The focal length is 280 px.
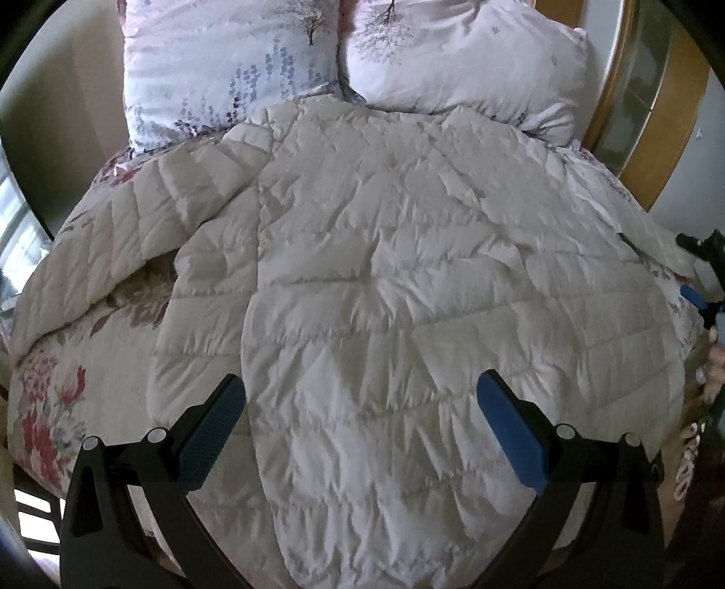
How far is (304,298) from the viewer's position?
0.17 metres

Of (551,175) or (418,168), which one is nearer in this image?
(418,168)

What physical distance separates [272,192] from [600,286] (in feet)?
1.06

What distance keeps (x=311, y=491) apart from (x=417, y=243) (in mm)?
177

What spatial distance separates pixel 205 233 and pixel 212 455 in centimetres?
18.8

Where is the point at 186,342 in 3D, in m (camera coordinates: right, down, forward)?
(-0.110, 0.030, 0.149)

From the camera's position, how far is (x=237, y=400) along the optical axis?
100mm

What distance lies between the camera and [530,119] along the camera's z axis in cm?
38.7

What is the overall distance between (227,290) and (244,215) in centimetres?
7.8

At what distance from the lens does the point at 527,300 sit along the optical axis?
0.569ft

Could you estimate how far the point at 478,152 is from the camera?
0.32m

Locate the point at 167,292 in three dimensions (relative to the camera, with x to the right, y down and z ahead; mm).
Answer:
(-162, -2, 195)

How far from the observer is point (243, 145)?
28.6 centimetres

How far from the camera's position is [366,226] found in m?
0.21

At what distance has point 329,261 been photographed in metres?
0.19

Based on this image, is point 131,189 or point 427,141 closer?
point 131,189

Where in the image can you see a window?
(18, 227)

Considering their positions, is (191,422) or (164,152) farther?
(164,152)
